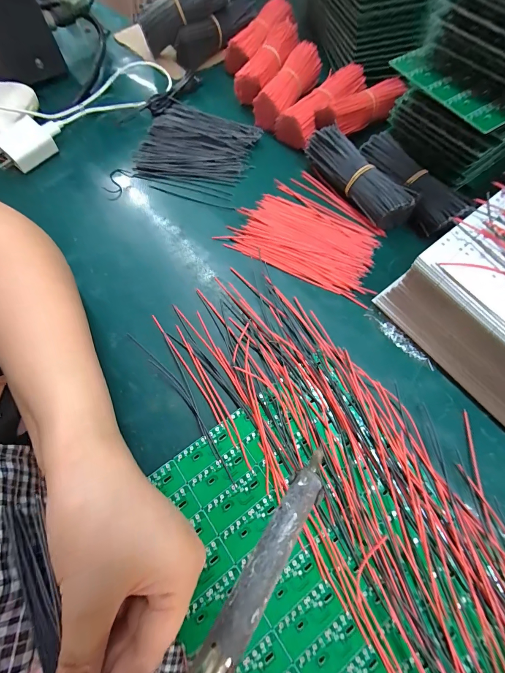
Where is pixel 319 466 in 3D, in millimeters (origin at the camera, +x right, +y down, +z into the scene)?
(50, 96, 214)

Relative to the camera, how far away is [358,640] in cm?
17.9

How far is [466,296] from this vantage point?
0.658ft

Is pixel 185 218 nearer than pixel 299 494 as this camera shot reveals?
No

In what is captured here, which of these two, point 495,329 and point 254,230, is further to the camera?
point 254,230

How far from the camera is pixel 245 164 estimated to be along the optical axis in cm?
33.1

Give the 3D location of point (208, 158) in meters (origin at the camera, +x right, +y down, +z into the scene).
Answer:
(-0.050, -0.203, 0.331)

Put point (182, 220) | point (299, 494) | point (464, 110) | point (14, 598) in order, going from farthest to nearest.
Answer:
point (182, 220), point (464, 110), point (14, 598), point (299, 494)

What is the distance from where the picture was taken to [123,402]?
0.235 meters

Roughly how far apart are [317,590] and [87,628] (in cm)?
13.4

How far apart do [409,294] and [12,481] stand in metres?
0.299

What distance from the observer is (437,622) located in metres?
0.182

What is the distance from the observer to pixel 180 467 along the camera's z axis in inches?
8.41

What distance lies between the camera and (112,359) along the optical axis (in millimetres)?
249

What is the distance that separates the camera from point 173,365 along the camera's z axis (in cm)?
24.7

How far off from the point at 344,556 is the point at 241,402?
0.404 ft

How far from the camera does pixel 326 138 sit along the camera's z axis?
0.299m

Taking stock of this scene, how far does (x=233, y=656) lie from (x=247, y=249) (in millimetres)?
271

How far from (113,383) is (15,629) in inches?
5.67

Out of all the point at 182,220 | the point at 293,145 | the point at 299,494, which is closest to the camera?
the point at 299,494

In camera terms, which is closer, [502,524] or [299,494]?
[299,494]

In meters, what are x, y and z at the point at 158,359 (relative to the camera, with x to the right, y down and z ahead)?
(-0.080, 0.020, 0.248)

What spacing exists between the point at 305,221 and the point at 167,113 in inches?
8.92
